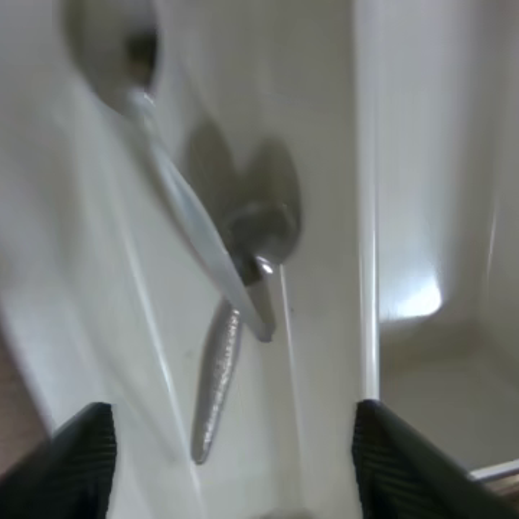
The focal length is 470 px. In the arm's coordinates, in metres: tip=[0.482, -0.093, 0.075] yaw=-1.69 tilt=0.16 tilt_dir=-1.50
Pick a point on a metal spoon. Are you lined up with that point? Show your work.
Metal spoon: pixel (263, 228)
Going straight down, the gripper lands at: (200, 263)
Gap right in the image ≈ 0.020 m
Gap up in the image ≈ 0.015 m
Image right, in the arm's axes = (cos(yaw), sin(yaw)) = (cos(-1.69), sin(-1.69)) = (-0.119, -0.993)
Image up, in the arm's axes = (-sin(yaw), cos(yaw)) = (0.993, -0.119)
Move = gap right * image right + gap up * image up = 0.020 * (-0.119, -0.993) + 0.015 * (0.993, -0.119) = (0.013, -0.022) m
Goal = tip + move = (0.482, -0.093) + (0.013, -0.022) = (0.495, -0.115) m
Length of the move = sqrt(0.013^2 + (-0.022)^2) = 0.026 m
Lined up (within 0.02 m)? 0.026 >= 0.02, so no
